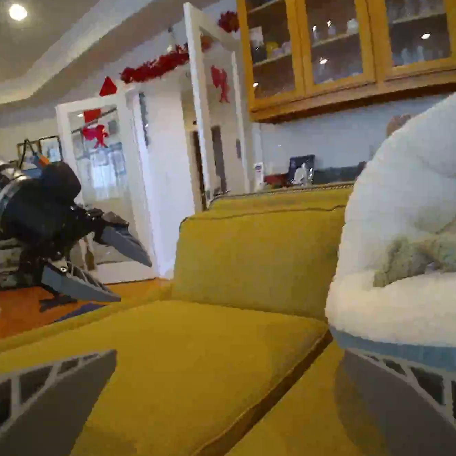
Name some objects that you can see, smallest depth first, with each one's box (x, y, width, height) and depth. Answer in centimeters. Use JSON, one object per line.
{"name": "white door", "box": [184, 3, 69, 201], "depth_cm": 214.3}
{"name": "red bow", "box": [211, 66, 19, 37], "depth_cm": 217.6}
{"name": "red garland", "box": [120, 11, 119, 73], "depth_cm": 296.1}
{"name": "red bow", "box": [82, 124, 27, 24], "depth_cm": 361.0}
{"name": "white door", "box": [56, 90, 102, 193], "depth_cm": 362.1}
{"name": "picture frame", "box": [38, 135, 24, 27], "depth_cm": 450.4}

